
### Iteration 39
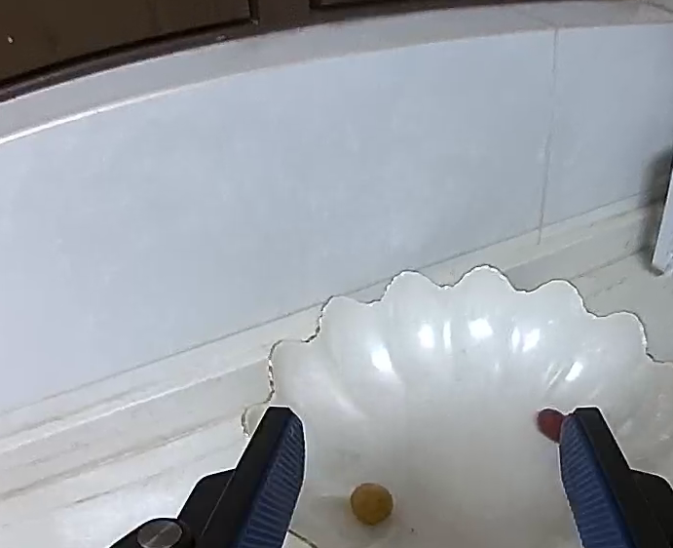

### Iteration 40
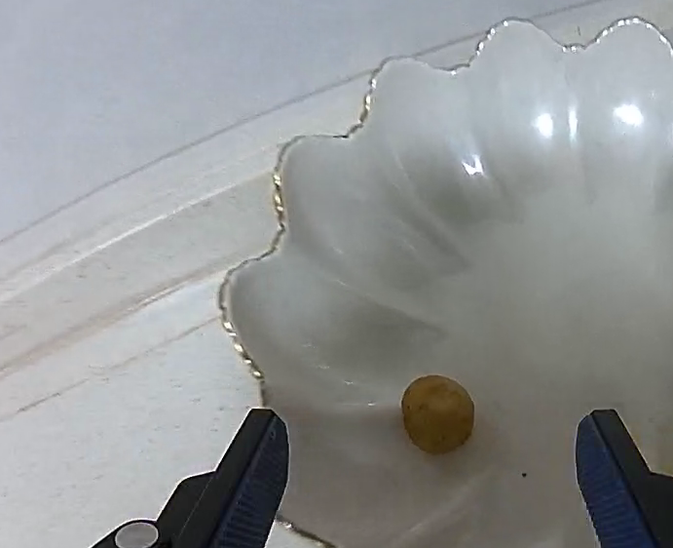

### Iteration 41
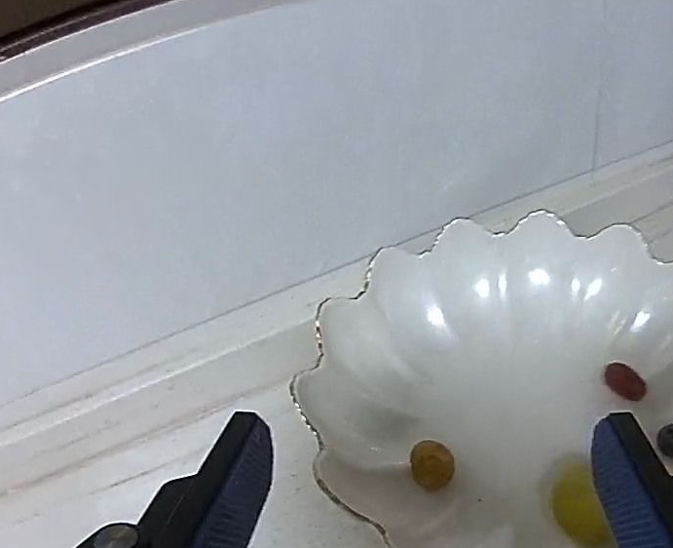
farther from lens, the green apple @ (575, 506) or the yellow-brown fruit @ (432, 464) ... yellow-brown fruit
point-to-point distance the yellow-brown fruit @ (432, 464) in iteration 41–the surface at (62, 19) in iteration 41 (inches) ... 13.6
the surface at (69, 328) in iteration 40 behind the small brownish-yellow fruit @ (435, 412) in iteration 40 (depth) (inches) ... 3.4
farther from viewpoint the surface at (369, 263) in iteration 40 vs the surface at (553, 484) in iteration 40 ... surface at (369, 263) in iteration 40
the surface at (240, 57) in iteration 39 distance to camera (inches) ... 14.6
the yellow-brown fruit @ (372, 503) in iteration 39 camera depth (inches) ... 13.8
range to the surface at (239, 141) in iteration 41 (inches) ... 13.5
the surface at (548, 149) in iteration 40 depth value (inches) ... 10.5
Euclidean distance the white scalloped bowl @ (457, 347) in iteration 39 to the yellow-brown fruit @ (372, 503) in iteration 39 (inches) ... 6.2
